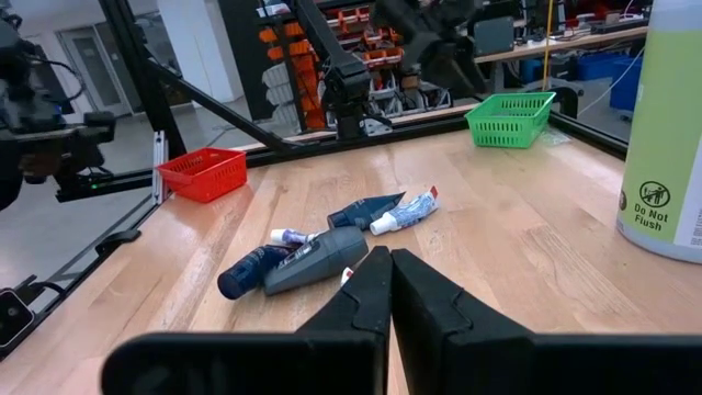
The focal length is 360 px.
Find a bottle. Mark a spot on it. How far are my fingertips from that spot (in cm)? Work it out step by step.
Where the fingertips would meet: pixel (386, 260), depth ≈ 10.9 cm
Bottle: pixel (412, 212), depth ≈ 42.6 cm
Ahead = object depth - fingertip depth = 42.6 - 10.9 = 31.7 cm
Right of the fingertips ≈ 6.2 cm
Down from the fingertips ≈ -0.3 cm
Total distance = √(ahead² + right² + down²) = √(31.7² + 6.2² + (-0.3)²) = 32.3 cm
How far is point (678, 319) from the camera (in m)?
0.25
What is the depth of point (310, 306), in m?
0.33
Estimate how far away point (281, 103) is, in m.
2.73
